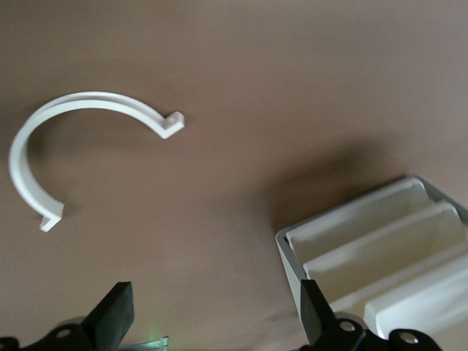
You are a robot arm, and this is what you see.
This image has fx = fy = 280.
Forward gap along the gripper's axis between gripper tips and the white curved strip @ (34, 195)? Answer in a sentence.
The approach depth from the fingertips to the white curved strip @ (34, 195) is about 12.6 centimeters.
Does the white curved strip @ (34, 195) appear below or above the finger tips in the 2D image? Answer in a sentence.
In the 2D image, the white curved strip @ (34, 195) is above the finger tips.
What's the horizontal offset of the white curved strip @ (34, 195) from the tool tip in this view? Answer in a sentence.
I need to move sideways to line up with the white curved strip @ (34, 195), and the move is 19.6 centimeters left.
